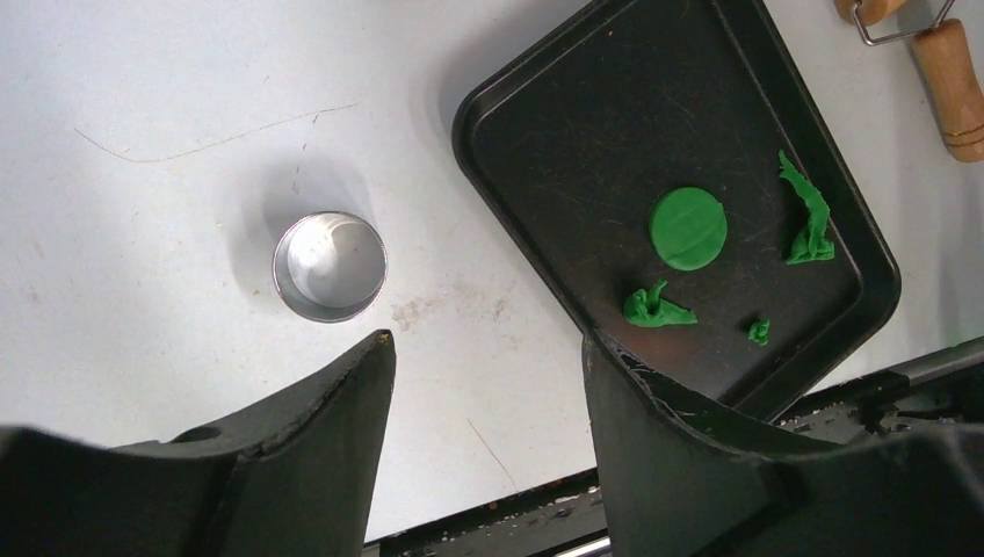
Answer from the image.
Operator: In a NumPy image array indexed as img[row, col] with row 0 at the top, is the row index of the dough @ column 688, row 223 larger than that of the green crumb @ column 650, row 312?
A) yes B) no
Robot: B) no
Operator: If this photo were rotated 180 degrees, would the black tray @ column 650, row 103 end up right of centre?
A) yes B) no
Robot: B) no
Operator: If a rail moved the gripper sideways until it reached the dough, would it carry the gripper right or left in the camera image?
A) left B) right
Robot: B) right
Operator: Should a hand pushing the green crumb toward the gripper rest on its right side, camera's view?
A) no B) yes
Robot: B) yes
